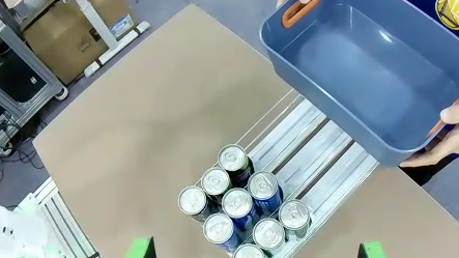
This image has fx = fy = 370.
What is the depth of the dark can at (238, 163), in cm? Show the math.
Physical span ≈ 4.5 cm
Edges: (228, 171), (248, 157)
Span in the image = √((248 − 228)² + (171 − 157)²) = 24 px
Depth = focal length × physical span ÷ span in the image = 370 × 4.5 ÷ 24 = 69.4 cm
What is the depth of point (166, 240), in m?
0.757
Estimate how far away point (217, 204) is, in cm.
70.3
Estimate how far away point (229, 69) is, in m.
0.896
